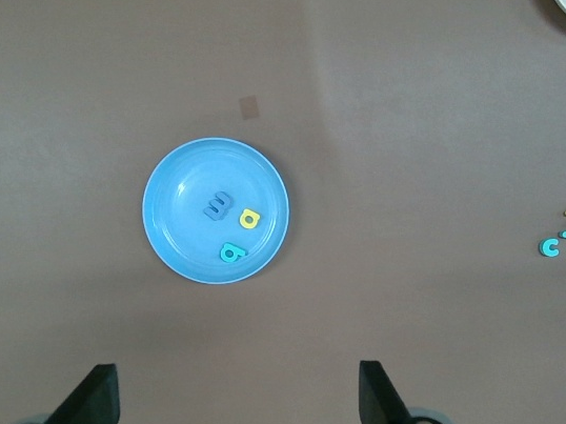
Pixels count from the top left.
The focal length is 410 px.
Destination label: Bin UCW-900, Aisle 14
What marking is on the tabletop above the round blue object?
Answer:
There is a small, faint brownish square patch on the surface.
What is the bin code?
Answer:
UCW-900
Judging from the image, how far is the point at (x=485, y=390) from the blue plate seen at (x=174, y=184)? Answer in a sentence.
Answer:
That's roughly 0.531 m.
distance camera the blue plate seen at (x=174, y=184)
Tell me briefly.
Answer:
0.553 m or so.
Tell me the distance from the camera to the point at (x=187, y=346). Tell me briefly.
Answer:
Looks like 0.582 m.
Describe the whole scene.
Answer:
A blue plate holding a few small colored letter-shaped pieces sits on a plain grayish-brown surface. More small pieces lie near the right edge, and a pale object just shows in the top right corner. Two dark gripper fingers are visible at the bottom.
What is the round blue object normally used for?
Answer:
It is normally used for serving or holding food.
